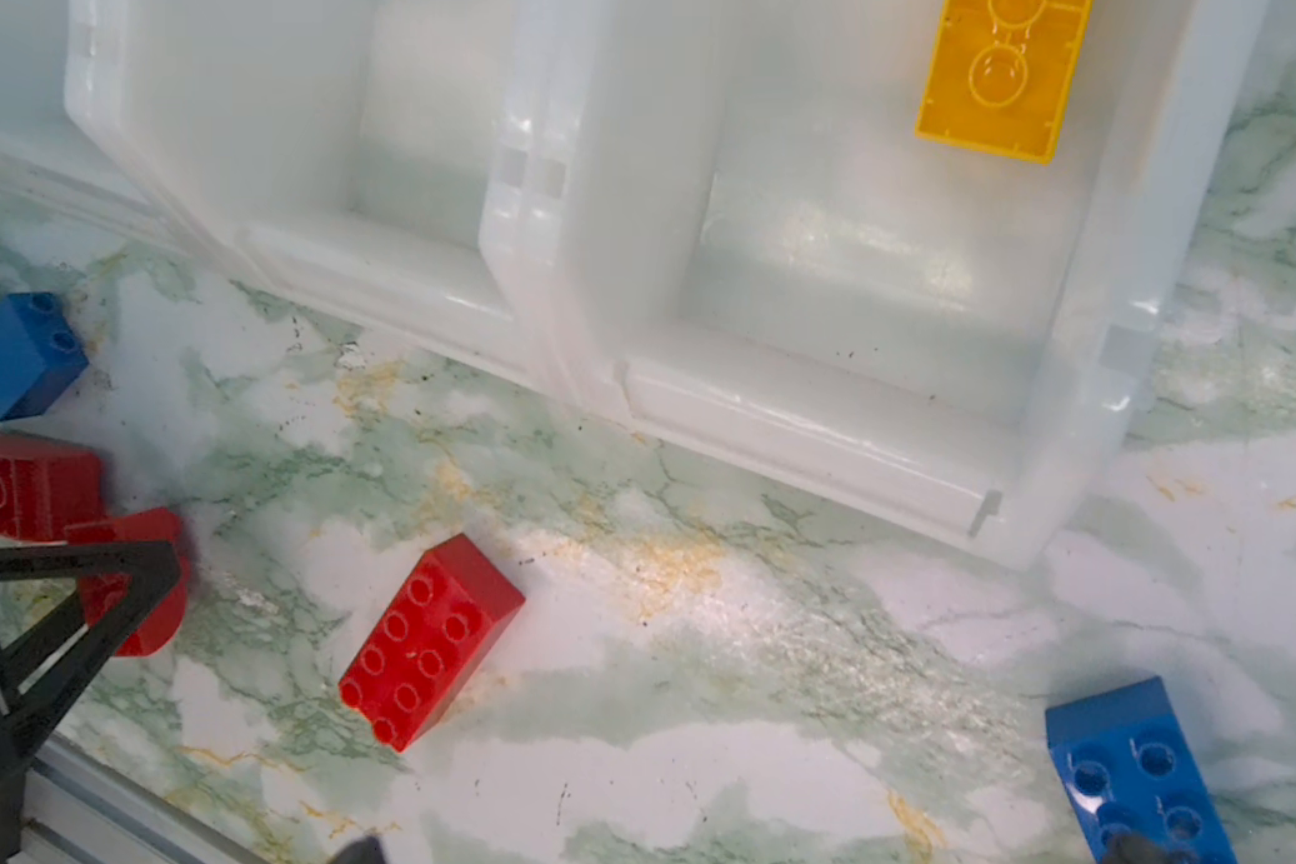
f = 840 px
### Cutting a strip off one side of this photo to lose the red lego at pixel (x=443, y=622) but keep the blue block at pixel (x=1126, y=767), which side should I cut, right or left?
Left.

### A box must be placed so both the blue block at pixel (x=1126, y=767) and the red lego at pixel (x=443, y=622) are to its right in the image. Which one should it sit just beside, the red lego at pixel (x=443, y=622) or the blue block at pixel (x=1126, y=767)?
The red lego.

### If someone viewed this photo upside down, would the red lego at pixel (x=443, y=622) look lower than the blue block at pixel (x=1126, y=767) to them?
Yes.

